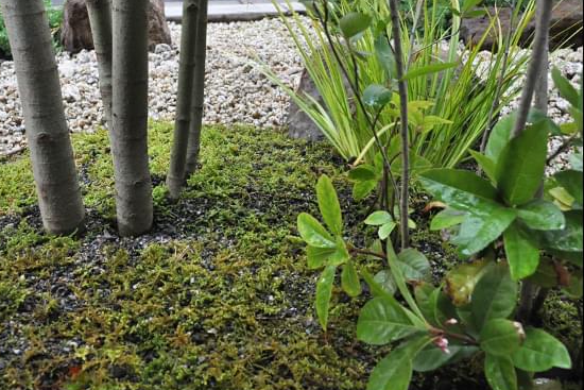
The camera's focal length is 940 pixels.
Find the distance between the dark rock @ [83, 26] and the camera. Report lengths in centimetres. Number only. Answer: 350
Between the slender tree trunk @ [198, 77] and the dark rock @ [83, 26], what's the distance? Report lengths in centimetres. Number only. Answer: 146
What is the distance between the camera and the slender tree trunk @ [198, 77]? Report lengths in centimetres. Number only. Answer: 217
